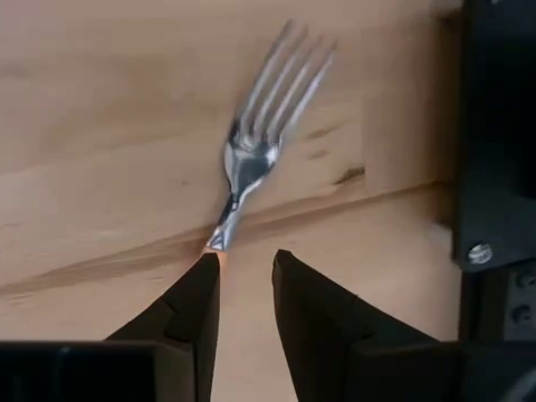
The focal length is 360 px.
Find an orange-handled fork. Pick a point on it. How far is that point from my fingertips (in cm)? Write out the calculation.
Where the fingertips would meet: at (250, 263), depth ~ 10.9 cm
Orange-handled fork: at (254, 165), depth ~ 15.2 cm
Forward = object depth - fingertip depth = 15.2 - 10.9 = 4.3 cm
Right of the fingertips ~ 0.6 cm
Down from the fingertips ~ -3.4 cm
Straight-line distance = sqrt(forward**2 + right**2 + down**2) = sqrt(4.3**2 + 0.6**2 + (-3.4)**2) = 5.5 cm
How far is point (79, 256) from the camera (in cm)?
15.6
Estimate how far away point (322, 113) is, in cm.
15.0
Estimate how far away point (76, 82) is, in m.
0.133
